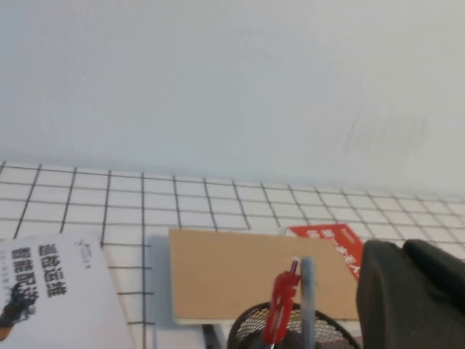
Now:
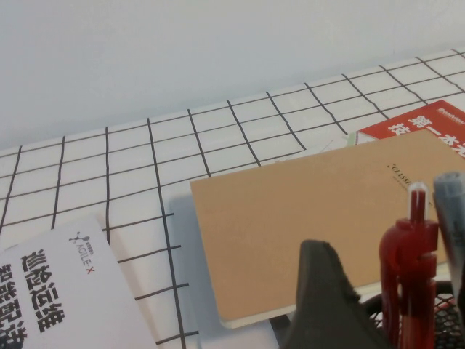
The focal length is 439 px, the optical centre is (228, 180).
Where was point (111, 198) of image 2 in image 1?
[107, 223]
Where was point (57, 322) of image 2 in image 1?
[61, 293]
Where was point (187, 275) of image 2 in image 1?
[153, 287]
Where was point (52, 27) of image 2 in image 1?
[103, 94]
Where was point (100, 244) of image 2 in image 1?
[97, 252]
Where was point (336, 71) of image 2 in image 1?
[284, 181]
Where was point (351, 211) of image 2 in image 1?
[269, 275]
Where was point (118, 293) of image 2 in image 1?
[105, 287]
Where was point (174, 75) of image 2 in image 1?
[172, 149]
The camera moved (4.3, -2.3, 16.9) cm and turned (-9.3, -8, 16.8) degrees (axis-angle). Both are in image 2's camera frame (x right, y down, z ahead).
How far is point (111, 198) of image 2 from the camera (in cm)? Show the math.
Same point in image 1: (107, 223)
Lens distortion: small
With the camera's turn undone = (107, 223) rotated by (9.3, 8, -16.8) degrees = (178, 176)
Parallax in x = 178 - 111 = 67 px
Pixels from centre = 178 - 228 = -50 px
Depth = (focal length * move right - pixels from centre * move ahead) / parallax = (439 * 4.3 - (-50) * 16.9) / 67 = (1887.7 - (-845)) / 67 = 2732.7 / 67 = 40.8 cm
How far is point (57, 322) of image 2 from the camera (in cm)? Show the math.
Same point in image 1: (61, 293)
Lens distortion: small
With the camera's turn undone = (61, 293) rotated by (9.3, 8, -16.8) degrees = (158, 249)
Parallax in x = 158 - 57 = 101 px
Pixels from centre = 158 - 228 = -70 px
Depth = (focal length * move right - pixels from centre * move ahead) / parallax = (439 * 4.3 - (-70) * 16.9) / 101 = (1887.7 - (-1183)) / 101 = 3070.7 / 101 = 30.4 cm
